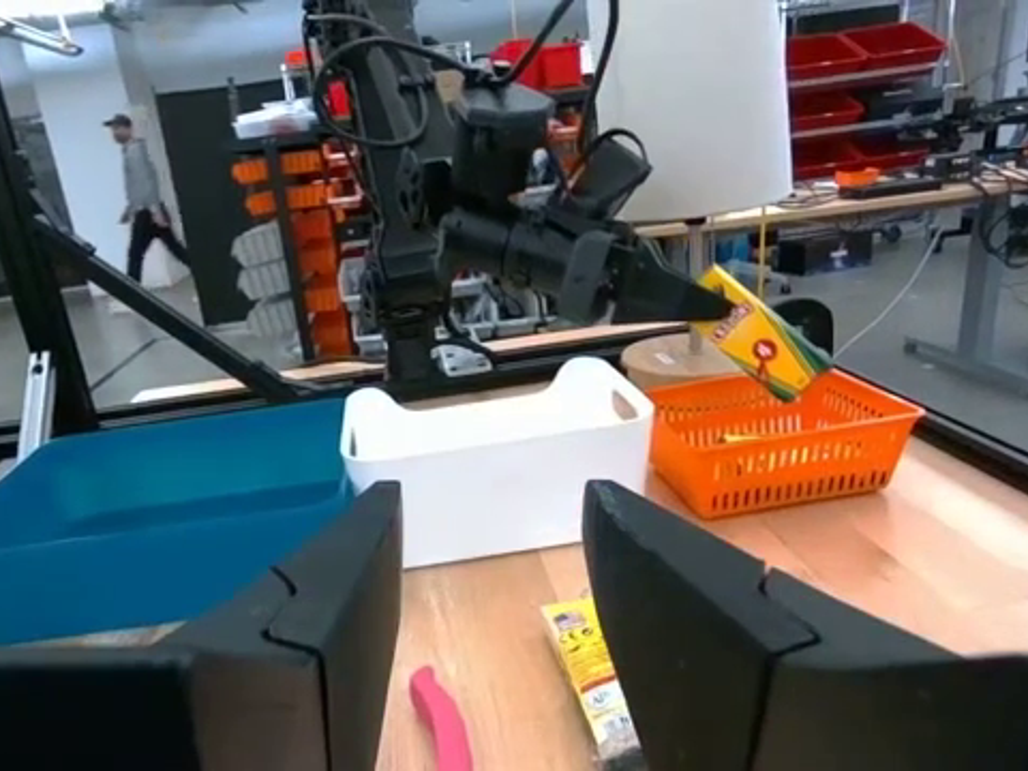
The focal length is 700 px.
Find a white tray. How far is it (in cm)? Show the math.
Location: (495, 461)
Endpoints: (354, 483), (649, 440)
Span in pixels = sqrt((649 - 354)^2 + (483 - 440)^2) = 298 px
Actual span ≈ 17.8 cm
Depth = focal length * actual span / span in pixels = 700 * 17.8 / 298 = 41.8 cm
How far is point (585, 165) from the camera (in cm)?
48.1
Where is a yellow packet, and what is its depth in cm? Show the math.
Location: (752, 335)
Endpoints: (734, 360), (774, 312)
Span in pixels = sqrt((774 - 734)^2 + (360 - 312)^2) = 62 px
Actual span ≈ 3.9 cm
Depth = focal length * actual span / span in pixels = 700 * 3.9 / 62 = 44.0 cm
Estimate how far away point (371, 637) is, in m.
0.078
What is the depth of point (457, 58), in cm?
52.3
